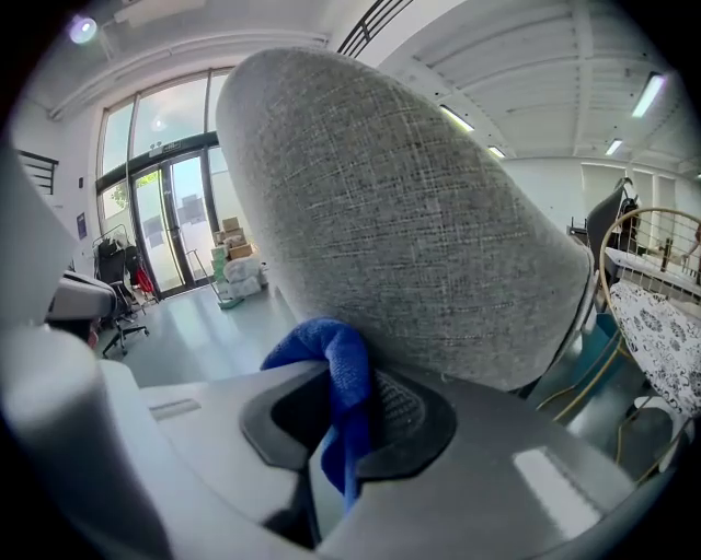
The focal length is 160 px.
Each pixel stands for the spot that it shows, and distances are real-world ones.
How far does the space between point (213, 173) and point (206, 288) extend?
2.063 meters

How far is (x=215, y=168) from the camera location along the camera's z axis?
2.122m

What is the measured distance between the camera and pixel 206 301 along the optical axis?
1.789m

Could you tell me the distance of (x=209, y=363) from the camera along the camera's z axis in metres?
0.794

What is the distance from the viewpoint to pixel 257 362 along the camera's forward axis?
828 millimetres

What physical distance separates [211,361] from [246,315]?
23.27 inches

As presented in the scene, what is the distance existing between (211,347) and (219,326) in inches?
12.43

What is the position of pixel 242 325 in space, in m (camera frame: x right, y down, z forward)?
(-0.946, 0.404, 1.218)

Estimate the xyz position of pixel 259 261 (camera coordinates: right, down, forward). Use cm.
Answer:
(-114.6, -19.1, 182.5)

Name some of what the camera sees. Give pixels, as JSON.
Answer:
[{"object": "cloth", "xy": [328, 356]}]

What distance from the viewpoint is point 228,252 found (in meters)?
1.772

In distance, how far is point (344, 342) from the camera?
89 millimetres

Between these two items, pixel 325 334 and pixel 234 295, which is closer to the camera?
pixel 325 334

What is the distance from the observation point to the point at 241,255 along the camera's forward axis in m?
1.830

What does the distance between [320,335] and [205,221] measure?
139.95 inches

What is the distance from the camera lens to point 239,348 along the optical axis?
94.9 centimetres
